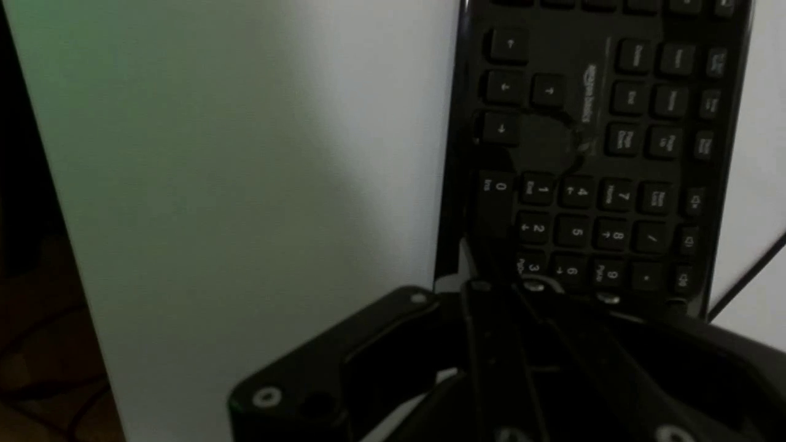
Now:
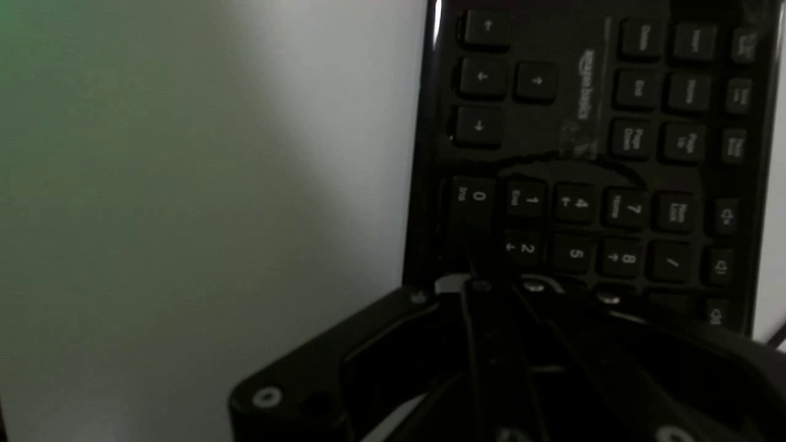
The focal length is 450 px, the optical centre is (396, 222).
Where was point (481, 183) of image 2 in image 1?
[503, 175]
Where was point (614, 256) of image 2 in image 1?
[607, 234]
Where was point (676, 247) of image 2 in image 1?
[655, 226]
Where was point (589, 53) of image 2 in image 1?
[592, 67]
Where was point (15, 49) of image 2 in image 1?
[100, 60]
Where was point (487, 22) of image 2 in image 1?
[510, 41]
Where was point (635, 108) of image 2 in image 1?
[627, 113]
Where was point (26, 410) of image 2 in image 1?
[126, 365]
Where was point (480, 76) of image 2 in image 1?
[503, 87]
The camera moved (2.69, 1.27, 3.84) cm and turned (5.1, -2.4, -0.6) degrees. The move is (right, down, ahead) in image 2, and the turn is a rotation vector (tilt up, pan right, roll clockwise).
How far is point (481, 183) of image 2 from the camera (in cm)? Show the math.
Match in image 1: (503, 175)
Lens distortion: small
Corrected for the turn = (503, 175) rotated by (-5.1, 2.4, 0.6) degrees = (523, 216)
Shift in x = 523 - 481 = 42 px
Pixels from centre = 523 - 396 = 127 px
Depth = (focal length * move right - pixels from centre * move ahead) / shift = (450 * 2.69 - 127 * 3.84) / 42 = (1210.5 - 487.68) / 42 = 722.82 / 42 = 17.2 cm
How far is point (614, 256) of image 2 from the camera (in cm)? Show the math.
Match in image 1: (607, 234)
Lens distortion: small
Corrected for the turn = (607, 234) rotated by (-5.1, 2.4, 0.6) degrees = (632, 277)
Shift in y = 277 - 256 = 21 px
Pixels from centre = 277 - 222 = 55 px
Depth = (focal length * move down - pixels from centre * move ahead) / shift = (450 * 1.27 - 55 * 3.84) / 21 = (571.5 - 211.2) / 21 = 360.3 / 21 = 17.2 cm
